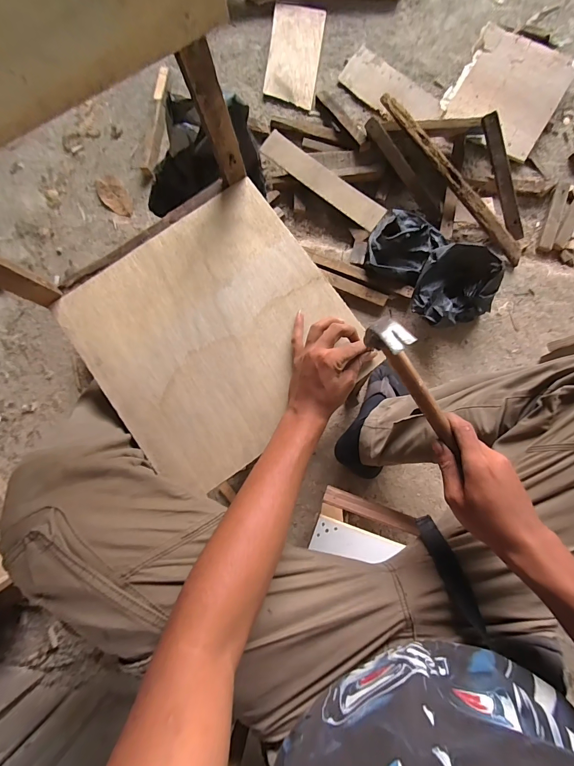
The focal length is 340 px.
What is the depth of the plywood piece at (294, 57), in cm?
88.4
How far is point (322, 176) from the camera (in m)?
0.80
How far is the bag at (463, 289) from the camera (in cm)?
75.1
